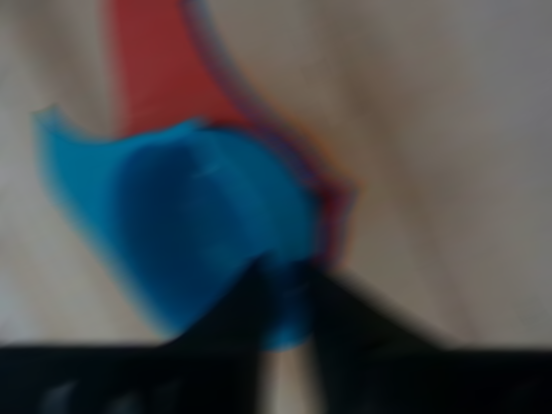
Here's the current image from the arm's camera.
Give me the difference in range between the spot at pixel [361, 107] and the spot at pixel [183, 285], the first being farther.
3 centimeters
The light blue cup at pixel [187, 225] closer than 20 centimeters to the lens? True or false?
true
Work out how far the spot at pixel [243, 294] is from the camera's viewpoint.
8 centimeters
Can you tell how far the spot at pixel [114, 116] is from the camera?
19 centimeters
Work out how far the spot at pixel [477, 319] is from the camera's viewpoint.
17 centimeters
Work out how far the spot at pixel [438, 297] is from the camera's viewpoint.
17 centimeters
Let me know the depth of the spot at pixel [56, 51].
19 centimeters
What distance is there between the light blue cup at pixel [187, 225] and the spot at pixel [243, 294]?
6 centimeters
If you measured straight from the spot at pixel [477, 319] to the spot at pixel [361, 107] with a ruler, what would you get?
11 centimeters
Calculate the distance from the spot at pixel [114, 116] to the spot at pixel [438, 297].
18 centimeters
